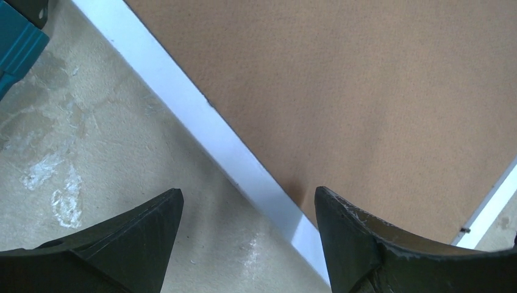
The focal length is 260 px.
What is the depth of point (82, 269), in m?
0.063
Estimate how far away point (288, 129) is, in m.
0.168
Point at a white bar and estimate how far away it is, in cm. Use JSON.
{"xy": [110, 14], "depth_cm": 12.8}
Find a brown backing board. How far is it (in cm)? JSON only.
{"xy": [360, 88], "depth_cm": 18.3}
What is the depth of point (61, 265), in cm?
5.7
